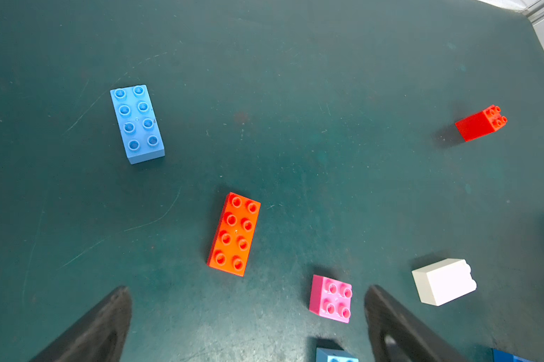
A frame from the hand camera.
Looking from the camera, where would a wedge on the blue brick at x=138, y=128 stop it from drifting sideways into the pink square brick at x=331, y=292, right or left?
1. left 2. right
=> 2
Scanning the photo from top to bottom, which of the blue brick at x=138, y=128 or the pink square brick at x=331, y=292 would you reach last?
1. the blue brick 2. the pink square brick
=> 2
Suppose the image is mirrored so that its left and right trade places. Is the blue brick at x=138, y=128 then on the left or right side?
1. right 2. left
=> 1
